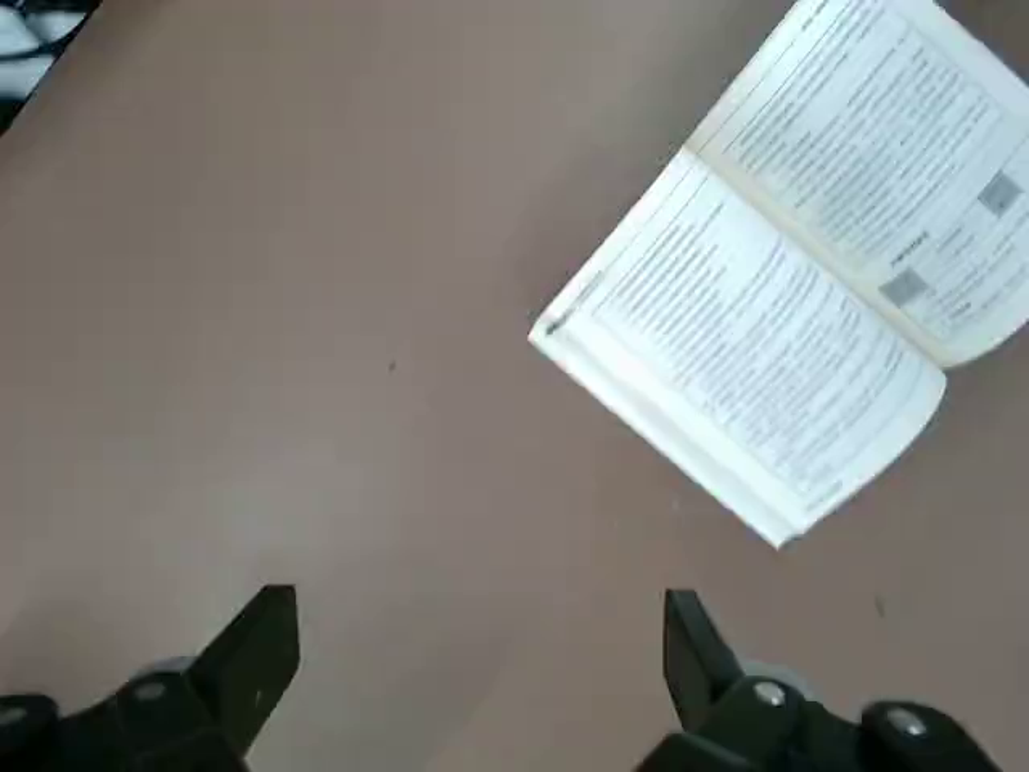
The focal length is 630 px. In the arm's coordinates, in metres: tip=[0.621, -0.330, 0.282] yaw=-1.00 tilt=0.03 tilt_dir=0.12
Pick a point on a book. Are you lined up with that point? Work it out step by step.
Book: at (787, 307)
Where the gripper would land: (507, 426)
Error right in the picture ≈ 0.181 m
Error up in the picture ≈ 0.081 m
Picture right, in the arm's axes = (cos(yaw), sin(yaw)) = (cos(-1.00), sin(-1.00)) = (0.540, -0.841)
Picture up, in the arm's axes = (-sin(yaw), cos(yaw)) = (0.841, 0.540)
Move = error right × picture right + error up × picture up = 0.181 × (0.540, -0.841) + 0.081 × (0.841, 0.540) = (0.166, -0.108) m
Goal = tip + move = (0.621, -0.330) + (0.166, -0.108) = (0.787, -0.438) m
Distance to move = √(0.166² + (-0.108)²) = 0.198 m
Lined up (within 0.02 m)? 0.198 ≥ 0.02, so no
